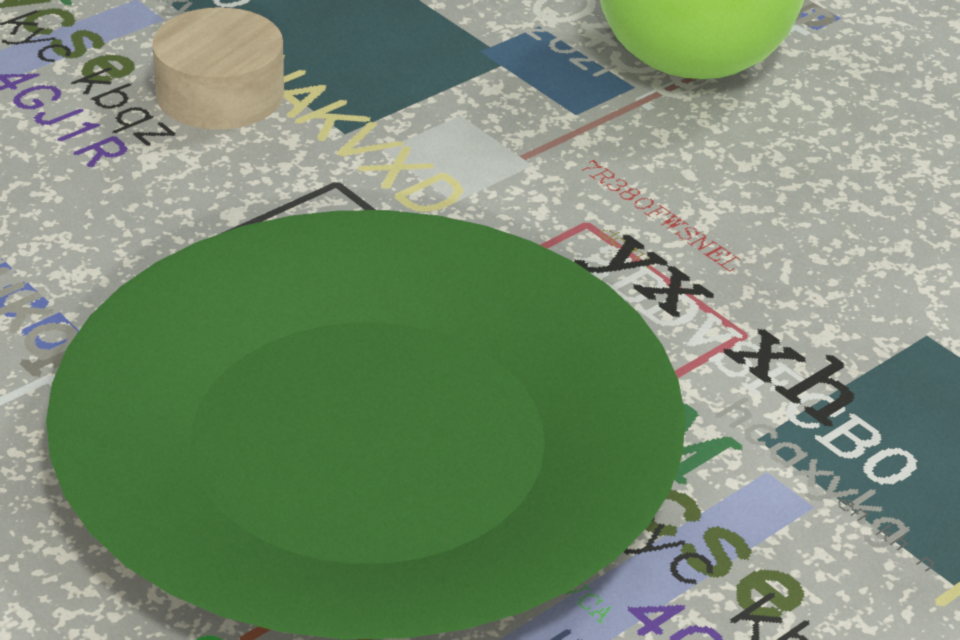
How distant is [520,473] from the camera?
0.565 meters

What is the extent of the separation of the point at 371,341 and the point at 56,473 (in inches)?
4.18

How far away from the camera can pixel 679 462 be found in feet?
1.810

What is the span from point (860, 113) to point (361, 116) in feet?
0.552

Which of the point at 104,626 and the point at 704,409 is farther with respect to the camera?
the point at 704,409

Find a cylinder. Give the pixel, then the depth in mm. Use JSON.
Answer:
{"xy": [218, 68], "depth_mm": 680}

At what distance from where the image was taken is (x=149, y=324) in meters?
0.592

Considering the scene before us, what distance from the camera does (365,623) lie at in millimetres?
505

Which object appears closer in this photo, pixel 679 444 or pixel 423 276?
pixel 679 444

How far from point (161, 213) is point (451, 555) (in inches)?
6.86

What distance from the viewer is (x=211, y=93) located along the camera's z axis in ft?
2.233

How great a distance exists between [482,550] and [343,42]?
0.834ft

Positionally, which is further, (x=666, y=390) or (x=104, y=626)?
(x=666, y=390)

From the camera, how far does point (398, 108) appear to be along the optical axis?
0.703 metres

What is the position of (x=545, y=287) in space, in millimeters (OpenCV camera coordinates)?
(19, -9, 610)

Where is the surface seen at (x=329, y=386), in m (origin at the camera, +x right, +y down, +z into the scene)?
(-0.042, 0.019, 0.589)

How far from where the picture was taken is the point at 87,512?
1.735 feet

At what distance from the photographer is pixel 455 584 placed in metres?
0.522
